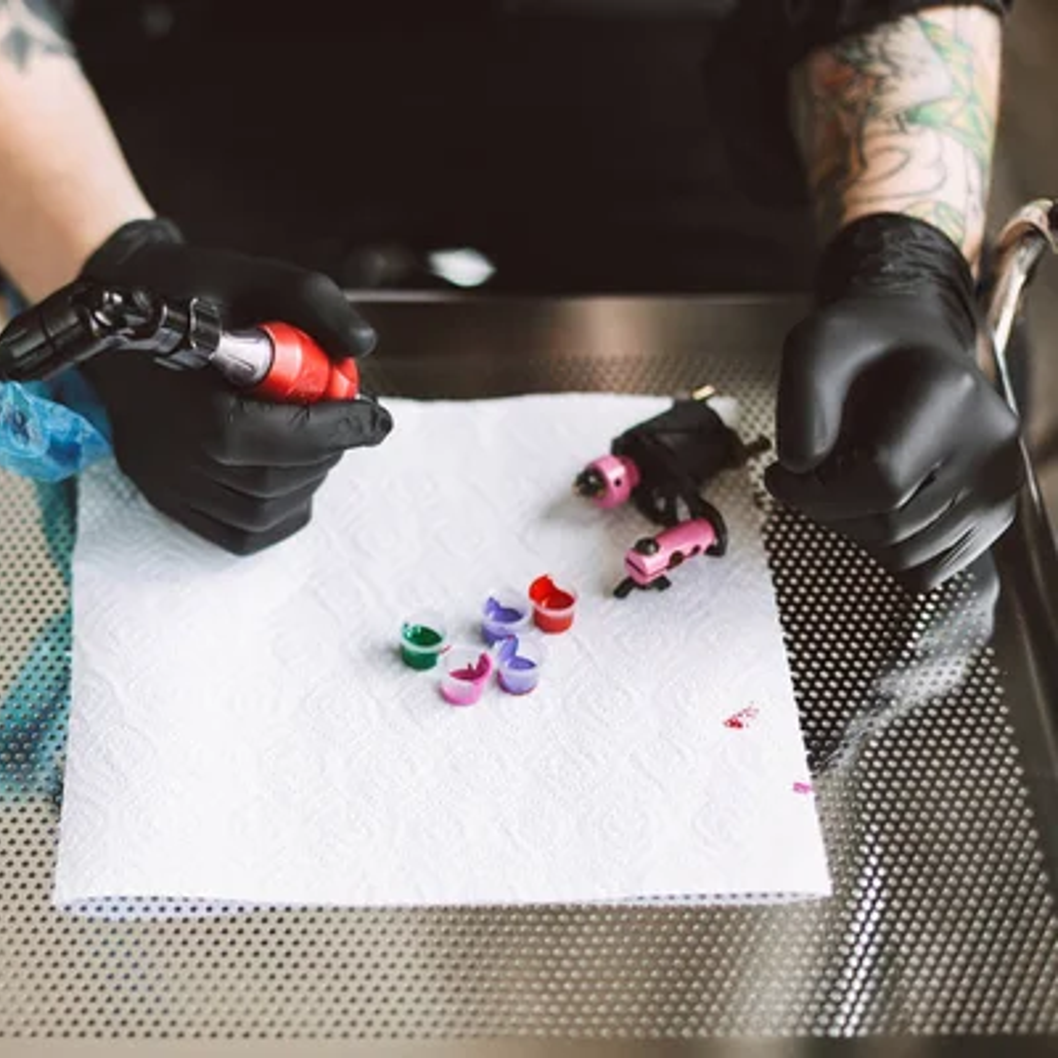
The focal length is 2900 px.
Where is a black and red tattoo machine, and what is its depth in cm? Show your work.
Position in the image: (167, 342)
Edge pixels: (9, 324), (355, 368)
Apparent size = sqrt((355 - 9)^2 + (368 - 324)^2) = 349 px
Physical size: about 12.7 cm
Depth = focal length * physical size / apparent size = 2900 * 12.7 / 349 = 105.5 cm
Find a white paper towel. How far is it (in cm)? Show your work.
Position in the image: (374, 747)
Edge pixels: (72, 694), (792, 694)
Apparent size = 792 - 72 = 720 px
Physical size: about 26.9 cm
Depth = focal length * physical size / apparent size = 2900 * 26.9 / 720 = 108.3 cm
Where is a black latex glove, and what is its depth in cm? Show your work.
Position in the image: (895, 406)
Edge pixels: (868, 218), (921, 588)
Apparent size = sqrt((921 - 868)^2 + (588 - 218)^2) = 374 px
Physical size: about 14.4 cm
Depth = focal length * physical size / apparent size = 2900 * 14.4 / 374 = 111.7 cm
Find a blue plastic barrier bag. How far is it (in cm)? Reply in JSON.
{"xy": [11, 416], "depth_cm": 110.3}
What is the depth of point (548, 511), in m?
1.15
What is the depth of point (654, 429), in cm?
116.1
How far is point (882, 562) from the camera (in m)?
1.14
